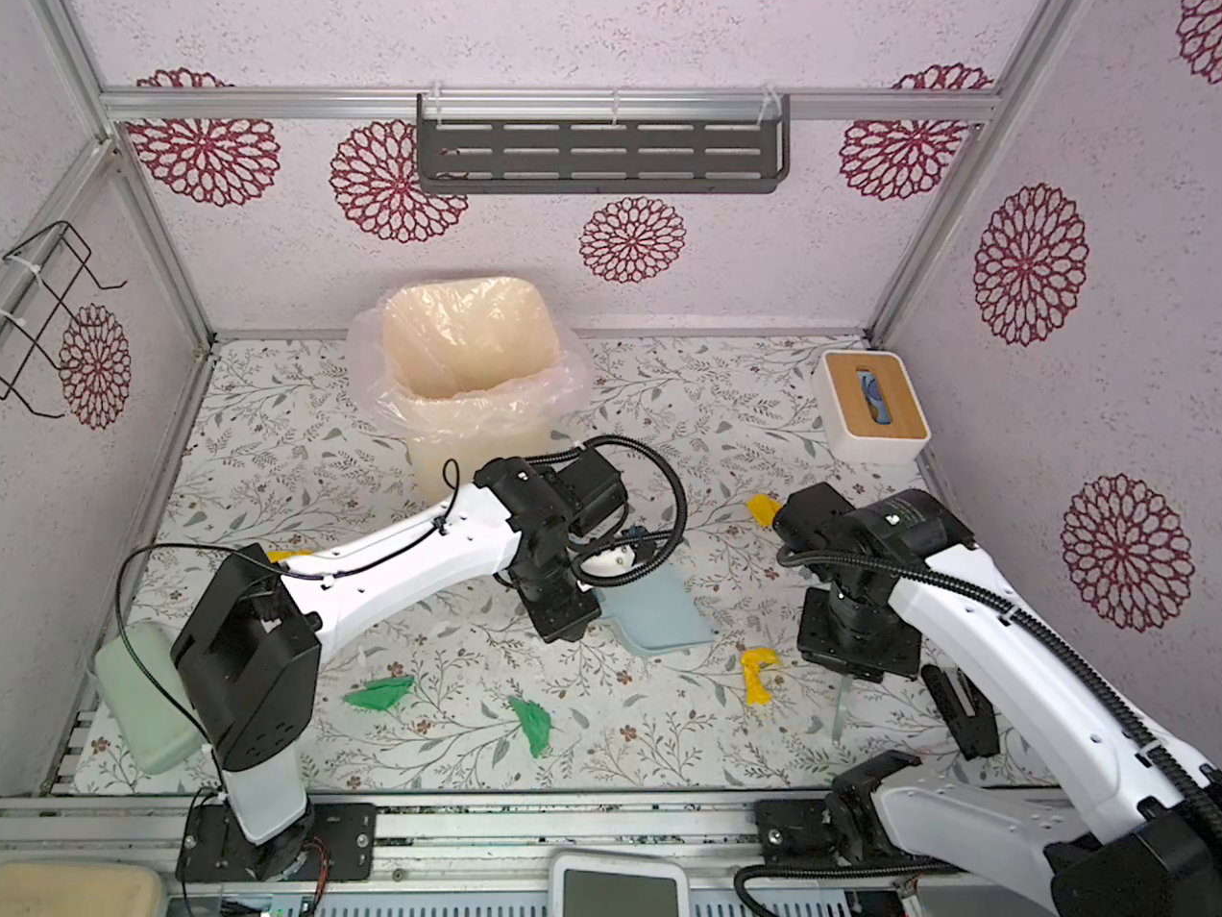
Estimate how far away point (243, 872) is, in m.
0.739
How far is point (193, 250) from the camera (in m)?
1.142
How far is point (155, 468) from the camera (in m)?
1.121
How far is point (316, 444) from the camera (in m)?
1.096
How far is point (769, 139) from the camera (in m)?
0.948
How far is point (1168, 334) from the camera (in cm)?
74.2
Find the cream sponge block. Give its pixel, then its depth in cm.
(129, 888), 69.9 cm
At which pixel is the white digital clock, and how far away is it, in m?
(584, 882), 0.700 m
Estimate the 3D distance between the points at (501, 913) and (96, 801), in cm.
46.5
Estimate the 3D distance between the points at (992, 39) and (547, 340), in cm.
68.3
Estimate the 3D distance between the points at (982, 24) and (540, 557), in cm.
86.7
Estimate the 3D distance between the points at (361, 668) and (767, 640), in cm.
50.9
